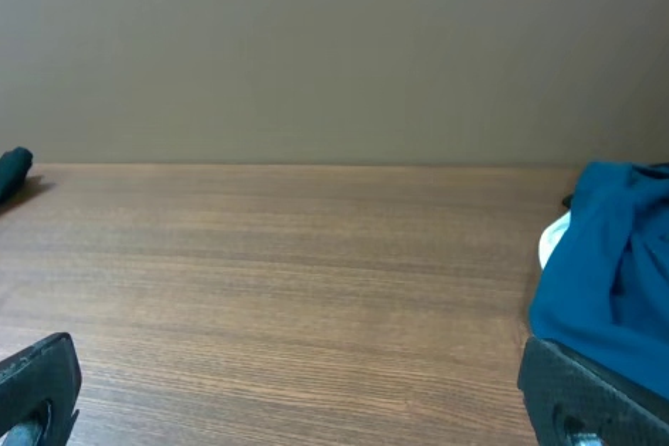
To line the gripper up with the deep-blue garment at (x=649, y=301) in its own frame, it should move 23.4 cm right and 13.0 cm down.
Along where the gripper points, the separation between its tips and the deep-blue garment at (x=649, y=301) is 18.4 cm.
